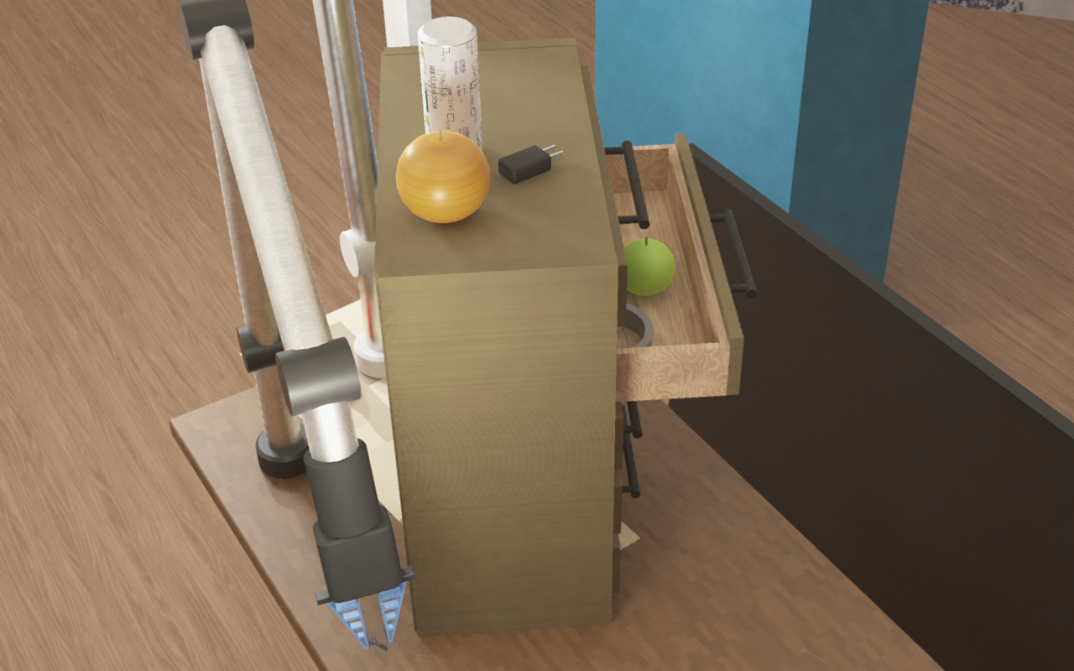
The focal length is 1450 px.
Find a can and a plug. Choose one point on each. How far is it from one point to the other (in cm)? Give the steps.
Can: pixel (450, 77), depth ≈ 131.6 cm
Plug: pixel (527, 163), depth ≈ 135.1 cm
Offset across the image ≈ 10.1 cm
Depth offset = 135.1 - 131.6 = 3.5 cm
Straight-line distance = √(offset across the image² + depth offset²) = √(10.1² + 3.5²) = 10.7 cm
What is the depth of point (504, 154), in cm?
139.7
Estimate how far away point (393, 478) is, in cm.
173.2
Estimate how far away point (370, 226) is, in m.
1.746
